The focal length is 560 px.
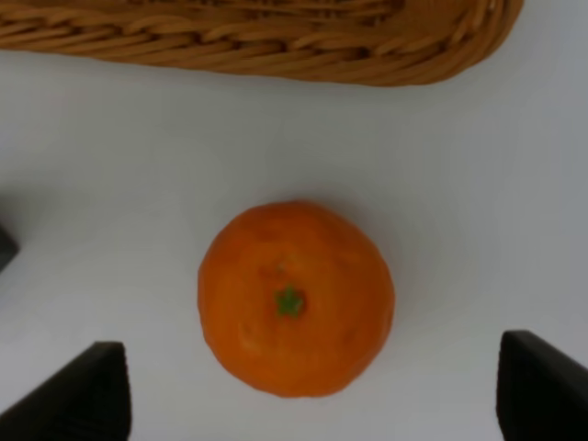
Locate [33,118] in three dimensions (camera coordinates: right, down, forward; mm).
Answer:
(-119, -47, 257)

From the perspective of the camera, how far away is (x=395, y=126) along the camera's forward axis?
257 mm

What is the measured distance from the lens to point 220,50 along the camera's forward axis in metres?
0.196

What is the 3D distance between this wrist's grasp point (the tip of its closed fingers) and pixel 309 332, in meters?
0.080

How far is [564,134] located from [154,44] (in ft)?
0.600

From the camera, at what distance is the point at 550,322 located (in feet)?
0.838

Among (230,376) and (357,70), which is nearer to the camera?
(357,70)

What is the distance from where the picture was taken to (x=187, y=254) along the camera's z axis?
25.6cm

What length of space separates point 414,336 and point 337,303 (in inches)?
2.82

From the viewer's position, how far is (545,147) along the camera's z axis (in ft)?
0.843

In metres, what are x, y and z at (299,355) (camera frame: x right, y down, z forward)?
(0.002, 0.048, 0.201)

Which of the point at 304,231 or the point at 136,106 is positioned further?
the point at 136,106

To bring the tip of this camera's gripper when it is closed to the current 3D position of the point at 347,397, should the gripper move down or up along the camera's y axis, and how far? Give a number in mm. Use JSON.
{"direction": "down", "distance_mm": 50}

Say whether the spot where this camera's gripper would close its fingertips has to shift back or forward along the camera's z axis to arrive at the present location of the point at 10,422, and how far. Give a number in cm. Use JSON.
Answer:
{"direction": "back", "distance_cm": 3.4}

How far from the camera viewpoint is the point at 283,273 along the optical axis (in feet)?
0.662

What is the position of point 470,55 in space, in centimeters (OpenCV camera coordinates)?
(6.0, -5.7, 19.3)

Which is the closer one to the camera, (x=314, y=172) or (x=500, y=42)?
(x=500, y=42)

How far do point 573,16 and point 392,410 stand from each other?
0.198 meters

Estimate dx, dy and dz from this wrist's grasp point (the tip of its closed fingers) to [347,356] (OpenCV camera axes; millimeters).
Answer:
(16, 19, 82)

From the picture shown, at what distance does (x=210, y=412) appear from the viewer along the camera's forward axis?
25.5 centimetres

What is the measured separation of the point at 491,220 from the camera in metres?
0.256

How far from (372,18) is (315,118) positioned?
0.159 feet

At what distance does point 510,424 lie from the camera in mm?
113

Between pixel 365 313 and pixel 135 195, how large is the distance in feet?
0.397

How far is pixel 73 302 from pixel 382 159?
0.155 metres
